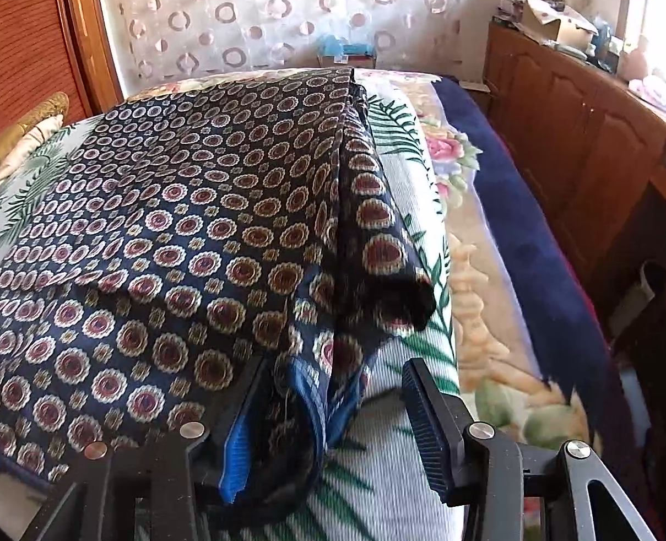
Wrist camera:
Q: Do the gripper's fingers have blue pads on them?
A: Yes, there are ridged blue pads on the inner sides of the fingers.
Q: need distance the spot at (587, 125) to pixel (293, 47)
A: Straight line: 1.64 m.
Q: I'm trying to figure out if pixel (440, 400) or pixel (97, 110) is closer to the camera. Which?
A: The closer one is pixel (440, 400).
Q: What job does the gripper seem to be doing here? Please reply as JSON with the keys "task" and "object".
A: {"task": "folding or spreading out fabric", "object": "dark patterned cloth"}
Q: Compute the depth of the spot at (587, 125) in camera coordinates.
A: Its depth is about 1.03 m.
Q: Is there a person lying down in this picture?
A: No, nobody is.
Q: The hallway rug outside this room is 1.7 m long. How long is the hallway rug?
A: 1.7 m
